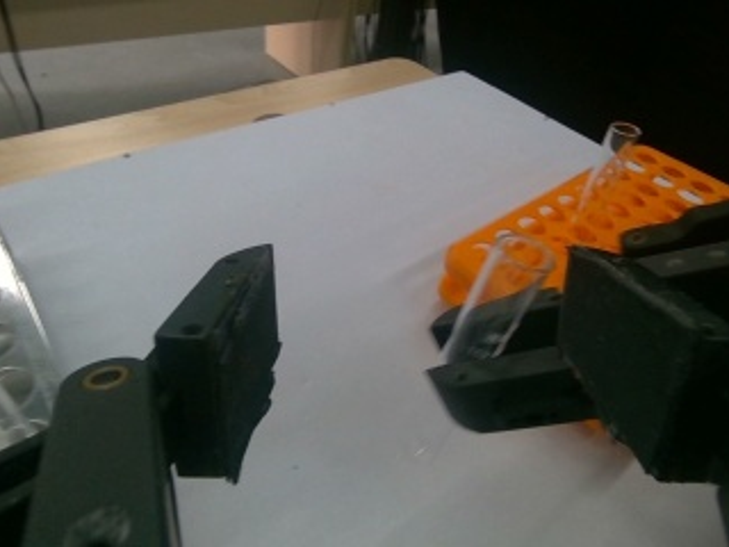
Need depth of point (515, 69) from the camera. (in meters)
1.231 m

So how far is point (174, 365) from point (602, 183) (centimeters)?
27.4 cm

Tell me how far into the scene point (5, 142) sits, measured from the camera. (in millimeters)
413 mm

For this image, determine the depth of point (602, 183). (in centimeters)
28.1 cm

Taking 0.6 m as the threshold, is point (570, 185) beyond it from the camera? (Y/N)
N

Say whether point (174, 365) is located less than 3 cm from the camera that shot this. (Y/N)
N

